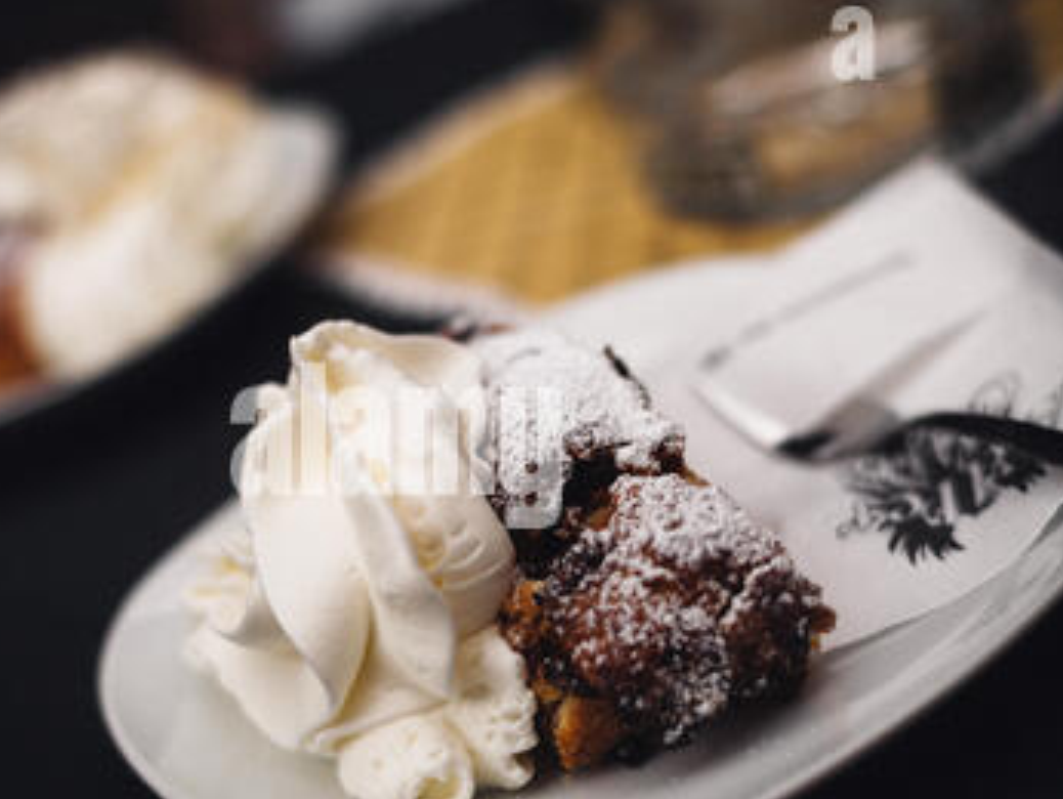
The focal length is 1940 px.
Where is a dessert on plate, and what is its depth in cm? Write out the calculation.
Location: (483, 570)
Opposite edges: (238, 533), (827, 619)
Apparent size = √((827 − 238)² + (619 − 533)²) = 595 px
True size ≈ 12.3 cm
Distance from the camera = focal length × true size ÷ apparent size = 1940 × 12.3 ÷ 595 = 40.1 cm
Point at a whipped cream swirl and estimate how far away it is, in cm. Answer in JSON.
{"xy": [370, 576], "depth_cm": 39.7}
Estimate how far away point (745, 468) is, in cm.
45.8
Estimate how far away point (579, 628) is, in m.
0.39
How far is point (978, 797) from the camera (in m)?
0.38
